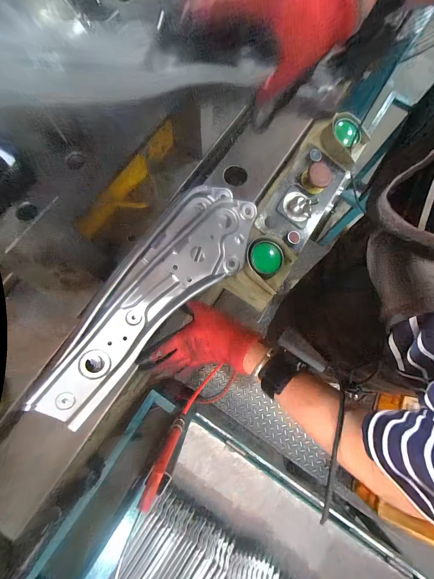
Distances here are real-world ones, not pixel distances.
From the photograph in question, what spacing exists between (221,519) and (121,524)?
0.413 meters

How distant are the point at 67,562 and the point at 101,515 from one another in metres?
0.174

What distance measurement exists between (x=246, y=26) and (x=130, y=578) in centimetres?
110.3

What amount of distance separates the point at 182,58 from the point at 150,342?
13.21 inches

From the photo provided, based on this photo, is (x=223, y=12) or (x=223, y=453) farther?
(x=223, y=453)

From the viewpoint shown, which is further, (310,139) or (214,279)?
(310,139)

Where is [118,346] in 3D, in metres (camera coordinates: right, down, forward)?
(-0.145, 0.084, 0.364)

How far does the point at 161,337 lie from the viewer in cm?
37.7

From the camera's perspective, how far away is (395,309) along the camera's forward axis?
0.210m

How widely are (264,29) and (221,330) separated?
0.324m

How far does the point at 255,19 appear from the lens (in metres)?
0.208

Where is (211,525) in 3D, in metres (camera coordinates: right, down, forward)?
(-0.016, 0.676, 0.706)

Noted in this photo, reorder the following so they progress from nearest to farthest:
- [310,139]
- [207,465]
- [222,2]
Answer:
[222,2] < [310,139] < [207,465]

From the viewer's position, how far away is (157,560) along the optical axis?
64.6 centimetres

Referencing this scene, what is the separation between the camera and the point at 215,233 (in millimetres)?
421

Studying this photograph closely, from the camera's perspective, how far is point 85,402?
0.343 metres

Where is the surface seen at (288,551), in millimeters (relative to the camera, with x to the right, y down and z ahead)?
(212, 772, 727)

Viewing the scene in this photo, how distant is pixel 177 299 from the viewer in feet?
1.273

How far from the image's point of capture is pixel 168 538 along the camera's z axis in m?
0.654

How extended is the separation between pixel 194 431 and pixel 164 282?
640mm

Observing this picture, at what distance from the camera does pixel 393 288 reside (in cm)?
21.5

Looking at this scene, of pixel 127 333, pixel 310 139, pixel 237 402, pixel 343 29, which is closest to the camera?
pixel 343 29

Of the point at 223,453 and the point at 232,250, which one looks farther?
the point at 223,453
